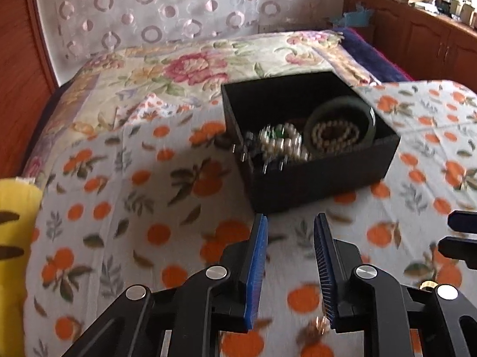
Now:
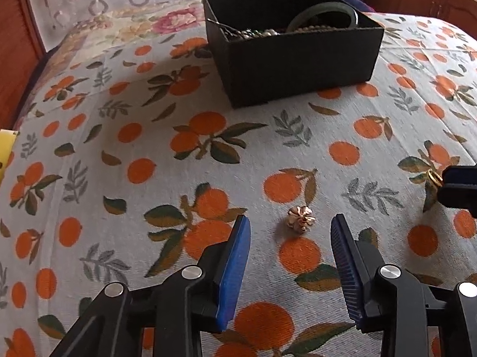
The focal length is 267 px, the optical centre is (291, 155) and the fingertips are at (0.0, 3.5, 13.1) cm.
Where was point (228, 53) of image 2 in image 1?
[253, 178]
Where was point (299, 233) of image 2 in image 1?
[317, 340]
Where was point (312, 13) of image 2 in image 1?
[330, 107]
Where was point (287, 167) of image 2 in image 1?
[307, 281]
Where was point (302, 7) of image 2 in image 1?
[320, 99]
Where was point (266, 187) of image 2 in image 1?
[289, 299]
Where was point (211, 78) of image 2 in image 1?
[233, 178]
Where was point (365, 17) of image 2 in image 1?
[383, 119]
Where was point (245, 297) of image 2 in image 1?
out of view
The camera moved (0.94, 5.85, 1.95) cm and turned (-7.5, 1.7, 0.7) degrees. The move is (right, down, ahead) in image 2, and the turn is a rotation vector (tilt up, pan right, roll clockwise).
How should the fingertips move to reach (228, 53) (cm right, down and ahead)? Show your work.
Same point in image 1: (253, 178)
Lens distortion: too large to triangulate
Depth ~ 15.8 cm
Right of the camera ~ -4.0 cm
Down from the camera ~ -6.5 cm
From the fingertips = (right, down, depth) - fingertips = (-4.0, -6.5, 15.8) - (0.0, 3.5, 13.1) = (-4.0, -10.0, 2.7) cm
Between the fingers? no
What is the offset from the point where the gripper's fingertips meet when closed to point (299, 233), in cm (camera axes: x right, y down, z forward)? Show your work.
Same point in image 1: (317, 340)
Lens distortion: too large to triangulate
Depth ~ 13.9 cm
Right of the camera = (x - centre x) * depth / focal length = (299 - 291) * 13.9 / 267 = 0.4 cm
Down from the camera = (y - centre y) * depth / focal length = (233 - 155) * 13.9 / 267 = 4.1 cm
From the fingertips = (right, down, depth) - fingertips = (0.4, 4.1, 13.9) - (0.0, 3.5, 13.1) = (0.4, 0.6, 0.8) cm
Between the fingers? maybe
